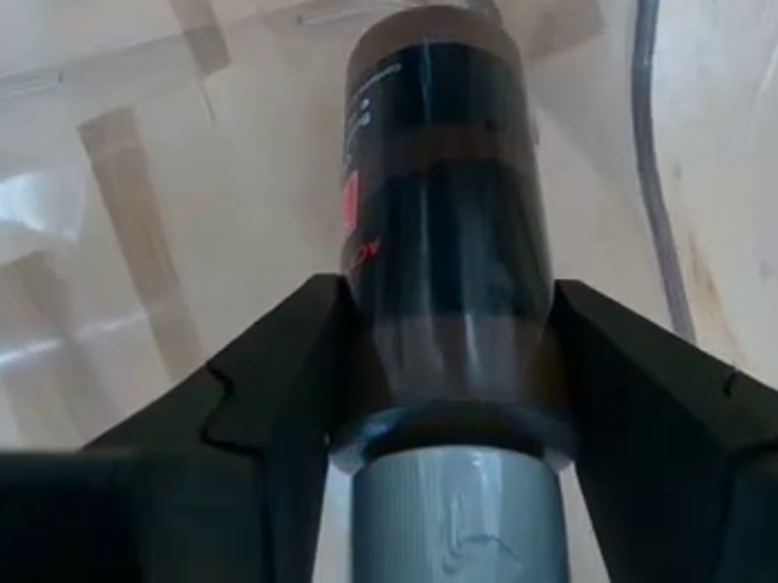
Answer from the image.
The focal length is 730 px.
Question: how much to move the arm left or right and up or down so it lines up with the small brown paint bottle seen at (432, 204)
Use cm. Round it.
Answer: Left 0 centimetres, then up 2 centimetres

Question: Give me the range from the camera to the small brown paint bottle seen at (432, 204).
A. 10 centimetres
B. 5 centimetres
C. 42 centimetres
D. 20 centimetres
Answer: A. 10 centimetres

Question: distance from fingertips to the cap seen at (461, 517)?
A. 4 centimetres
B. 2 centimetres
Answer: A. 4 centimetres

